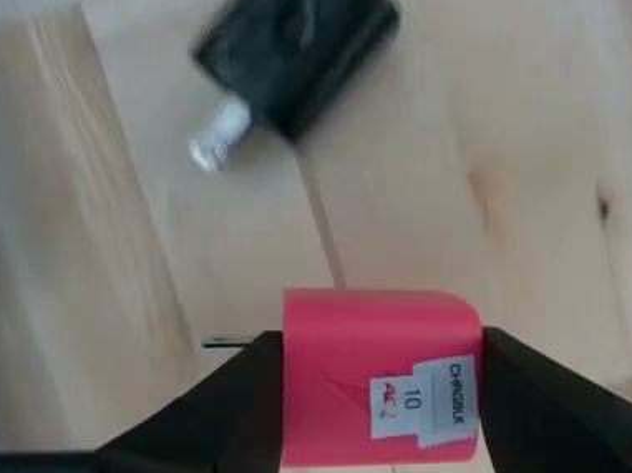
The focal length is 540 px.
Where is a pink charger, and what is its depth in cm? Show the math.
Pixel: (384, 346)
Endpoints: (383, 291), (383, 463)
Span in pixels = 463 − 291 = 172 px
Physical span ≈ 3.4 cm
Distance = focal length × physical span / span in pixels = 540 × 3.4 / 172 = 10.7 cm
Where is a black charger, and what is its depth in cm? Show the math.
Pixel: (309, 19)
Endpoints: (221, 15), (324, 108)
Span in pixels = √((324 − 221)² + (108 − 15)²) = 139 px
Physical span ≈ 3.0 cm
Distance = focal length × physical span / span in pixels = 540 × 3.0 / 139 = 11.7 cm
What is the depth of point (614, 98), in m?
0.14
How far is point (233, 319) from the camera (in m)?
0.15
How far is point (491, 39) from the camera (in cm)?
14.4
